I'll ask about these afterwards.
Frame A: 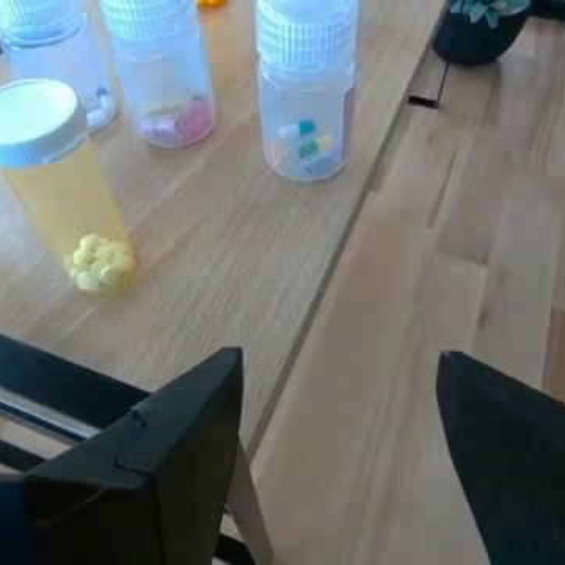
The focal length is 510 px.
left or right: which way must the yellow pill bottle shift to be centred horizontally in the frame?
Right.
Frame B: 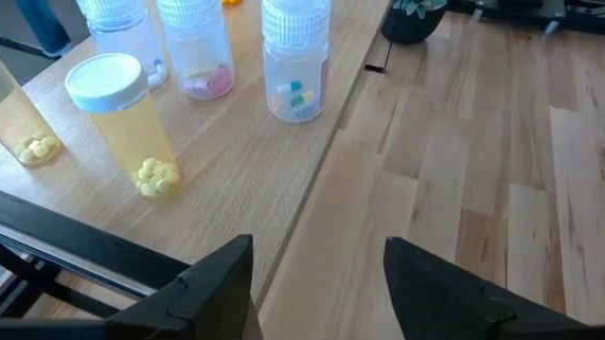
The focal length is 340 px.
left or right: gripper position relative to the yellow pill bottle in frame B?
Right.
